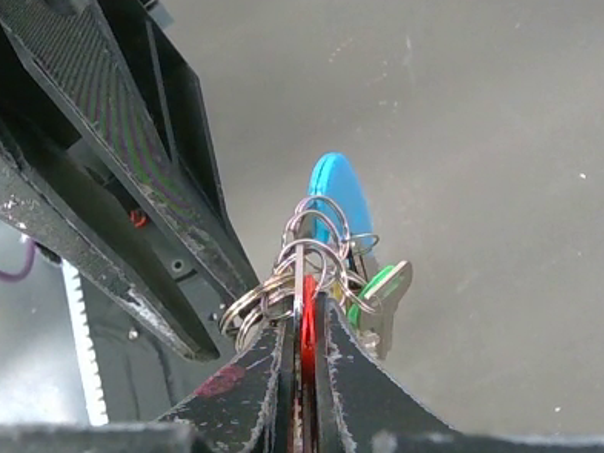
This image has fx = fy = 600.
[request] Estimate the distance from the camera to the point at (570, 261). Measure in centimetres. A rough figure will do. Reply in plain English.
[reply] Roughly 42 cm from the viewpoint.
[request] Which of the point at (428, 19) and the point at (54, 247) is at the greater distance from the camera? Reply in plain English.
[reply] I'd go with the point at (428, 19).
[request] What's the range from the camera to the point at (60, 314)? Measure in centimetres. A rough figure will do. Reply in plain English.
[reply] 51 cm.
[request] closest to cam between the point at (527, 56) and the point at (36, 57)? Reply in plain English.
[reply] It's the point at (36, 57).
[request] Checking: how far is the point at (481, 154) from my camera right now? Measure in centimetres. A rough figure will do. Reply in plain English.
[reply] About 46 cm from the camera.
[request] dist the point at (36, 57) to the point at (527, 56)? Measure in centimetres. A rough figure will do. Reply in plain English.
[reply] They're about 45 cm apart.
